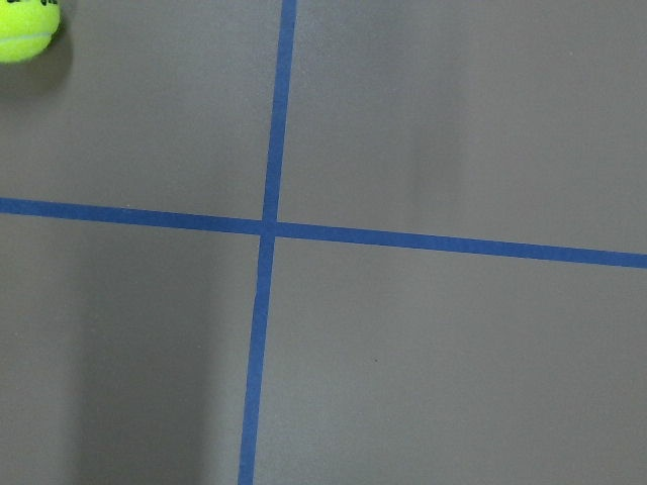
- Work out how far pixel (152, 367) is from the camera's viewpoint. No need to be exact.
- 312 millimeters
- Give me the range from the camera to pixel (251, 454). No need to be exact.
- 316 millimeters
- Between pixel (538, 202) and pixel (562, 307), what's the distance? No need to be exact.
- 77 millimeters
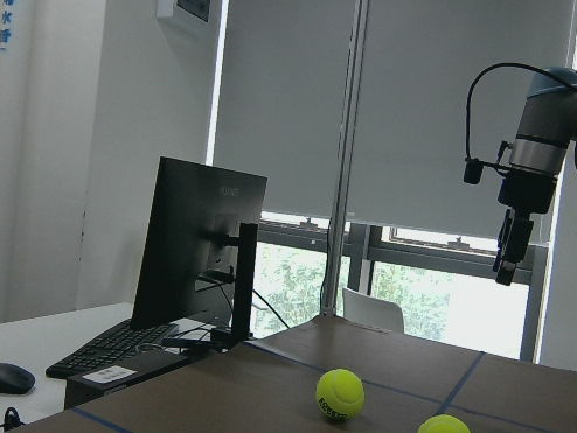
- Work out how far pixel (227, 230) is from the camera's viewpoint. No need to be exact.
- 1230 millimeters
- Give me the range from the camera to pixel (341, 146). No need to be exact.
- 1342 millimeters
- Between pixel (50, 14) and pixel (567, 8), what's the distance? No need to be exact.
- 2047 millimeters
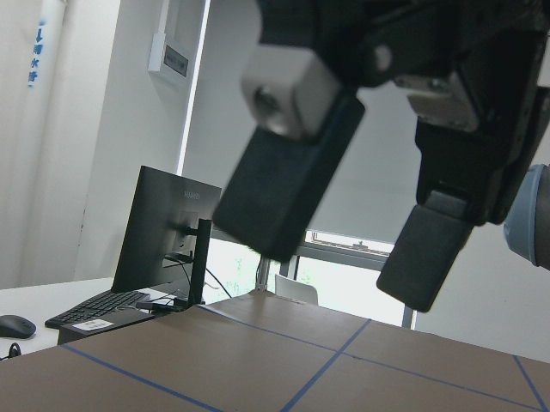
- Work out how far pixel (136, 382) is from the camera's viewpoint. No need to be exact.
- 602 millimeters
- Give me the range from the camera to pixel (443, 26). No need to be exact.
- 136 millimeters
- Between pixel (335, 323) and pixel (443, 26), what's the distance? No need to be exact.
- 1072 millimeters
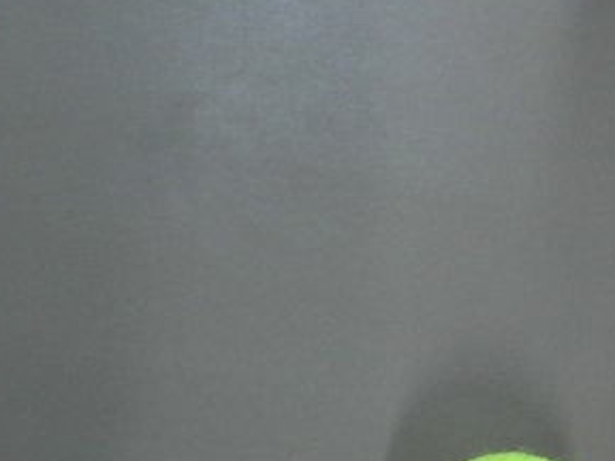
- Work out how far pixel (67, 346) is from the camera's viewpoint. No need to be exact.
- 352 millimeters
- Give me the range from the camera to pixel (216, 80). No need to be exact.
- 378 millimeters
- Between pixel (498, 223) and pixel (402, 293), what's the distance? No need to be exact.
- 47 millimeters
